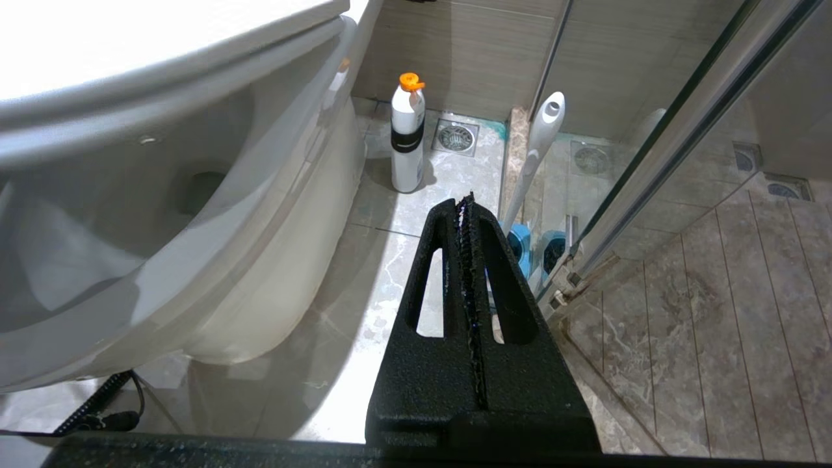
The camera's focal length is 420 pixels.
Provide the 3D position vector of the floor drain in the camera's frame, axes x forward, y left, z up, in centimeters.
(99.2, -10.1, 22.9)
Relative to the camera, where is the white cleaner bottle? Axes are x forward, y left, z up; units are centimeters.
(75.1, 1.3, 18.1)
